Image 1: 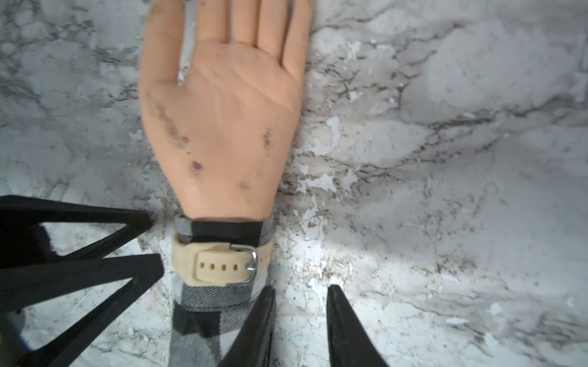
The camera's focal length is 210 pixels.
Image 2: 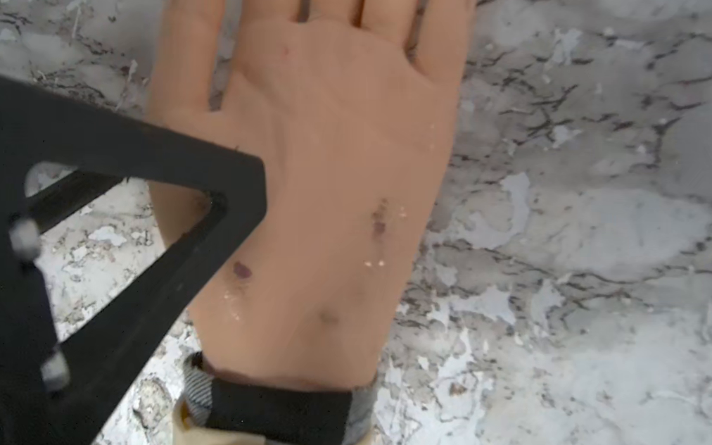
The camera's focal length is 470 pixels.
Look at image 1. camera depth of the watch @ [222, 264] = 108 mm
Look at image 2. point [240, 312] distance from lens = 118 mm
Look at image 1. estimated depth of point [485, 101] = 112 mm
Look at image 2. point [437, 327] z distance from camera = 169 mm
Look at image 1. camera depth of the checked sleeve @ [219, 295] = 109 mm
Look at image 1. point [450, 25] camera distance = 113 mm
